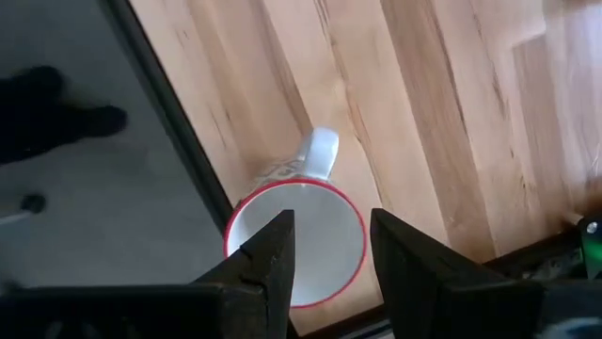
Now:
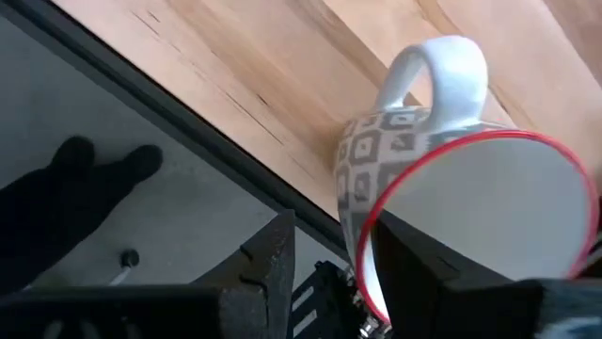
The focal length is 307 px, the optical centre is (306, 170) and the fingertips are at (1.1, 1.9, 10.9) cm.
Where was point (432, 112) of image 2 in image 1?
[304, 164]
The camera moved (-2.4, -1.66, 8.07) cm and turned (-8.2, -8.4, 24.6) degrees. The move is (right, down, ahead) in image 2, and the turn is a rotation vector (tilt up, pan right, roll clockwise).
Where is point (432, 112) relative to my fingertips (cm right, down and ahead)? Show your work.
Match in image 1: (304, 164)
Lens distortion: small
With the camera's turn undone = (304, 164) rotated by (8.2, 8.4, -24.6) degrees = (336, 112)
Parallax in x = 336 - 432 = -96 px
Pixels from centre = 336 - 306 = 30 px
Depth = (focal length * move right - pixels from centre * move ahead) / parallax = (307 * (-2.4) - 30 * 8.07) / (-96) = (-736.8 - 242.1) / (-96) = -978.9 / (-96) = 10.2 cm
Right of the camera = (x - centre x) * depth / focal length = (432 - 306) * 10.2 / 307 = 4.2 cm
Down from the camera = (y - centre y) * depth / focal length = (112 - 170) * 10.2 / 307 = -1.9 cm
From the fingertips = (right, down, depth) - fingertips = (4.2, -1.9, 10.2) - (1.1, 1.9, 10.9) = (3.1, -3.8, -0.7) cm
Is that point where the fingertips would close? no
